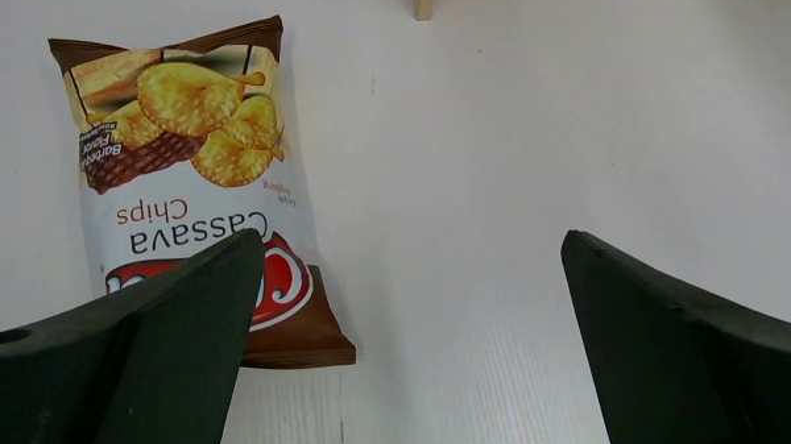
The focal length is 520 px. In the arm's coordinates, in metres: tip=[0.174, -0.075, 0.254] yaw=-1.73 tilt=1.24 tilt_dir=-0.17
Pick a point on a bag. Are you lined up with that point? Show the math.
Bag: at (186, 150)
Going straight down, the gripper lands at: (407, 328)
Offset right in the image ~ -0.151 m
Offset up in the image ~ 0.105 m
Image right, in the arm's axes = (cos(yaw), sin(yaw)) = (cos(-1.73), sin(-1.73)) = (-0.159, -0.987)
Image up, in the arm's axes = (-sin(yaw), cos(yaw)) = (0.987, -0.159)
Move = offset right * image right + offset up * image up = -0.151 * (-0.159, -0.987) + 0.105 * (0.987, -0.159) = (0.128, 0.132) m
New position = tip + move = (0.174, -0.075) + (0.128, 0.132) = (0.302, 0.057) m
Length of the move = sqrt(0.128**2 + 0.132**2) = 0.184 m
Lined up (within 0.02 m)? 0.184 >= 0.02, so no
